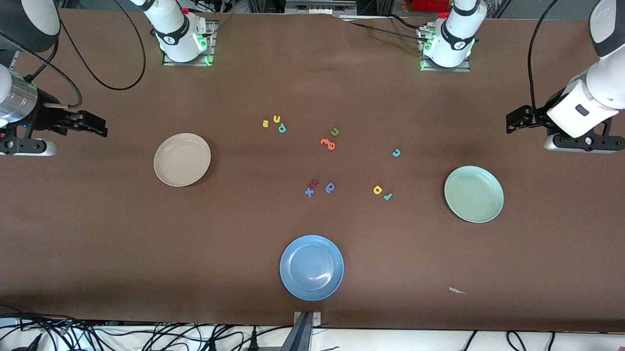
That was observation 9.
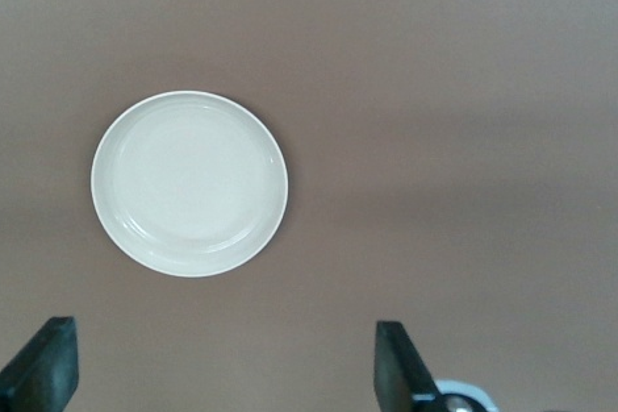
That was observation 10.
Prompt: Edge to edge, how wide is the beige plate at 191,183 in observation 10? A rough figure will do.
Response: roughly 20 cm

